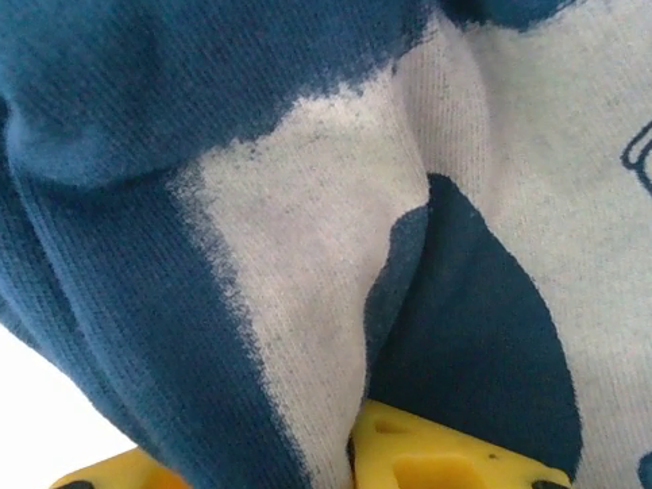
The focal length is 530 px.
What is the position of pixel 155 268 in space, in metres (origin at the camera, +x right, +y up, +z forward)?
(-0.020, -0.003, 0.061)

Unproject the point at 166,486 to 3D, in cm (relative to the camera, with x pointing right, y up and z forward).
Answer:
(-2.0, -3.1, 6.8)

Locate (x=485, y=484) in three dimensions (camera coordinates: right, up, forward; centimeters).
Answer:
(2.0, -2.9, 6.6)

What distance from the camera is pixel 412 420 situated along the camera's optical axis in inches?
3.19

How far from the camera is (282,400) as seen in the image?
6.5cm

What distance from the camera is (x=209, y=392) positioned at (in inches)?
2.38

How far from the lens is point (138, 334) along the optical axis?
59 mm

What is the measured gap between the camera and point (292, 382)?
0.066m

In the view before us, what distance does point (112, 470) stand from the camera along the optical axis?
67 millimetres

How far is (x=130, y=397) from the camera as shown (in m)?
0.058

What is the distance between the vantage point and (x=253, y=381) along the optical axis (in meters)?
0.063

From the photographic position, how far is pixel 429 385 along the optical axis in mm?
103
